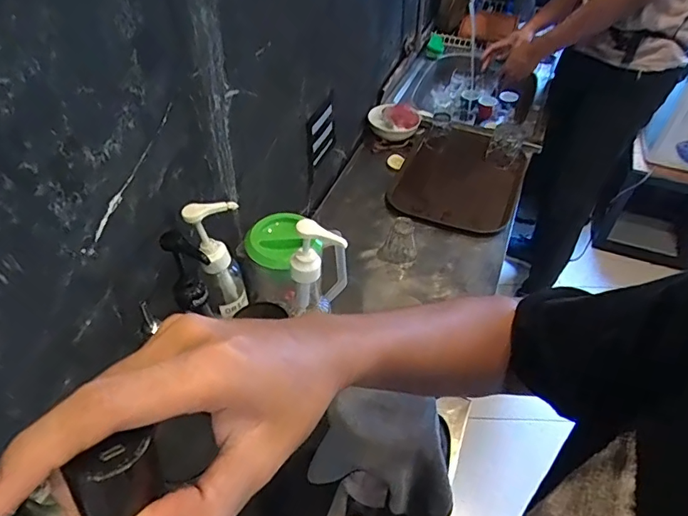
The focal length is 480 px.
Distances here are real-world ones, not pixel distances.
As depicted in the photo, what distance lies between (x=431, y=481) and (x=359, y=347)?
39.2cm

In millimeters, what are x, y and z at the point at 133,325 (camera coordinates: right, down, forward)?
(-275, 88, 625)

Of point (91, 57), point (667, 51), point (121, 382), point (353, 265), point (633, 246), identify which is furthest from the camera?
point (633, 246)

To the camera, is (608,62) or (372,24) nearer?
(372,24)

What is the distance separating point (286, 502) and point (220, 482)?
1.953 feet

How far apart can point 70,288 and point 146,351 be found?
0.389m

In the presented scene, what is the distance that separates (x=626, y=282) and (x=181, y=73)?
2.171 meters

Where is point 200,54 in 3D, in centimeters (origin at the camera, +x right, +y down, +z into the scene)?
(-18.2, -26.0, 60.9)

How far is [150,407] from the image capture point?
165mm

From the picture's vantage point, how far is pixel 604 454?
0.260 meters

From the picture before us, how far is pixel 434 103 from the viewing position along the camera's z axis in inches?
63.37

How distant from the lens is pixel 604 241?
2171 mm

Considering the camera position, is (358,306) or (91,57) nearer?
(91,57)

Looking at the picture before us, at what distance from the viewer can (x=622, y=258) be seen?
85.03 inches

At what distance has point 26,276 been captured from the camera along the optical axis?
46.2 centimetres

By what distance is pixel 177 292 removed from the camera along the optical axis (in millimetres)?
647

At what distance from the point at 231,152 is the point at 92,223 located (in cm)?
27.2

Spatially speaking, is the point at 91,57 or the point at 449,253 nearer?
the point at 91,57

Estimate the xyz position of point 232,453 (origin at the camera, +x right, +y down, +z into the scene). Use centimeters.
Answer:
(-4.7, 8.2, 20.1)

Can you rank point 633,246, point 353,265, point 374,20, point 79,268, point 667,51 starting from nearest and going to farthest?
point 79,268
point 353,265
point 374,20
point 667,51
point 633,246

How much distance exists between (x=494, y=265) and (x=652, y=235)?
1.494 m

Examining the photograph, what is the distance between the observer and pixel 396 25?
130.1 centimetres

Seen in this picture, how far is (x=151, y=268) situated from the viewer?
0.644 m
